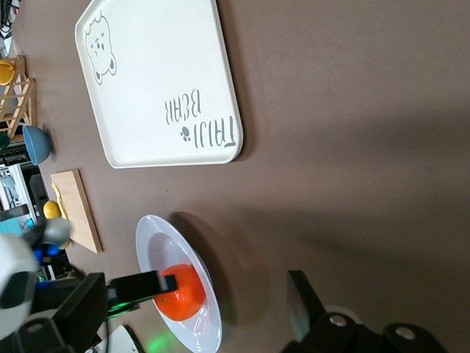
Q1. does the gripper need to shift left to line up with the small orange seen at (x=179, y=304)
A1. yes

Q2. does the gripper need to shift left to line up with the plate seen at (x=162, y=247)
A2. yes

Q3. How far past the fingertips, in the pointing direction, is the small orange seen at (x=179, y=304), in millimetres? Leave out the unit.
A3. 240

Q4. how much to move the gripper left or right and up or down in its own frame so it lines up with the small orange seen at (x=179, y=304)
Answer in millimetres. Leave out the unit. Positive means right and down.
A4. -39, 163

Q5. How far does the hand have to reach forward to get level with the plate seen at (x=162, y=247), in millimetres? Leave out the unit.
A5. 329

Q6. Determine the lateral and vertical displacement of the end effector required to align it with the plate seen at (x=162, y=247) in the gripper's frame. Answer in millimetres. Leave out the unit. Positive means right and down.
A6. -77, 117

